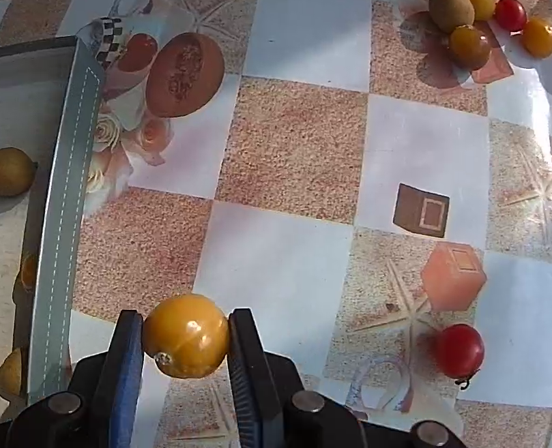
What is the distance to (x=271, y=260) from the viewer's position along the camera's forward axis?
0.600 feet

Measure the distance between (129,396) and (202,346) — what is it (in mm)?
28

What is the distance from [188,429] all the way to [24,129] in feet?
0.608

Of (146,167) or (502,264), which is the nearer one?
(502,264)

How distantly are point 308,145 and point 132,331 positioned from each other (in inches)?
4.80

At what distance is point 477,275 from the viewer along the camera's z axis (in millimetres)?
175

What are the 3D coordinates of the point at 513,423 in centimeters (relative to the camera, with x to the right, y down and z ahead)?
(11.7, 9.1, 15.9)

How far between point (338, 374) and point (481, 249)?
8.5 centimetres

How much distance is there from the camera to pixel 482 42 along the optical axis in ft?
0.588

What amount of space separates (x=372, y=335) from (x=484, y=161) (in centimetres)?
9.8

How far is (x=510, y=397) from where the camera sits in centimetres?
16.2

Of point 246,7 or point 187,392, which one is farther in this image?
point 246,7

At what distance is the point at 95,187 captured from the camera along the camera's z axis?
197 mm

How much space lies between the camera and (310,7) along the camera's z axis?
0.690ft

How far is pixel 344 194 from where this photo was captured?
187 mm

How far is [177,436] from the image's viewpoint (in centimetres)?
16.8

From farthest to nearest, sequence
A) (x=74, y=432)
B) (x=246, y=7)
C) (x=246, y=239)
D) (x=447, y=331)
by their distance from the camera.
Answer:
(x=246, y=7)
(x=246, y=239)
(x=447, y=331)
(x=74, y=432)

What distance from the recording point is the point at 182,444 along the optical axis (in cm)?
16.7

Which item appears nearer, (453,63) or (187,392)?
(187,392)

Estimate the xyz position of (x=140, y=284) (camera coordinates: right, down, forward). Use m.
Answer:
(-0.062, 0.028, 0.185)

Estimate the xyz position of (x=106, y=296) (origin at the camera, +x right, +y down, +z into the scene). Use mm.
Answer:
(-79, 35, 185)

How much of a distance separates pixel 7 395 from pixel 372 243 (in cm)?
19.6

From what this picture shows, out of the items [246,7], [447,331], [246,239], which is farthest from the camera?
[246,7]
